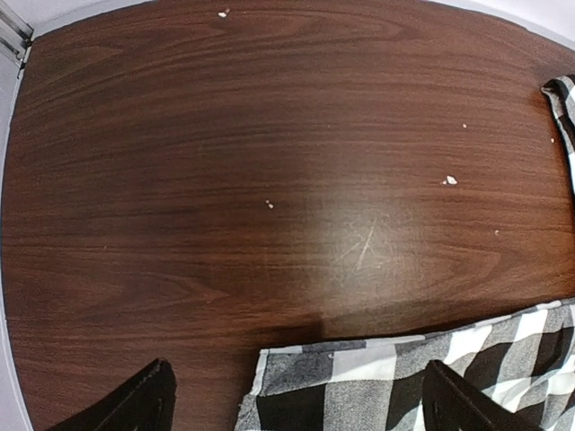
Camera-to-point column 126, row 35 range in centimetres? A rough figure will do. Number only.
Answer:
19
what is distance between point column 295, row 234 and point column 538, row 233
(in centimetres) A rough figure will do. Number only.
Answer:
20
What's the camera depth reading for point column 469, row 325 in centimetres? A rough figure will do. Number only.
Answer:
17
